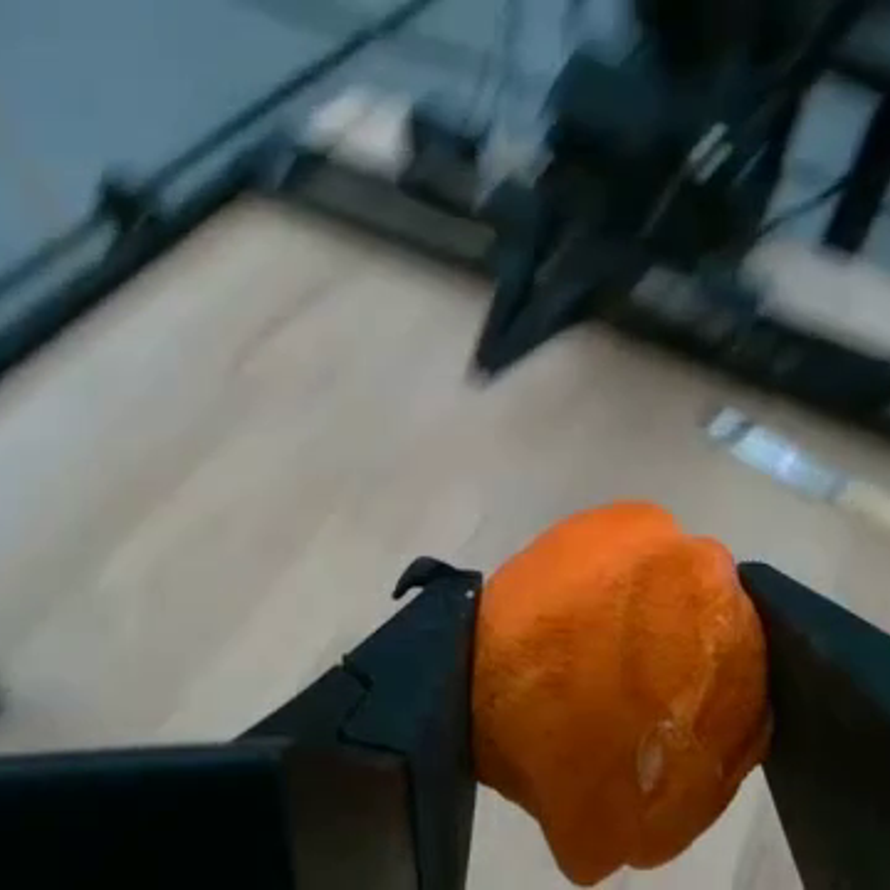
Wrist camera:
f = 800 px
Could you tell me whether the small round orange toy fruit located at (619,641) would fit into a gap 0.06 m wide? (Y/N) Y
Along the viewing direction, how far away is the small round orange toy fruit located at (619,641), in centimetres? About 8.2 cm from the camera.
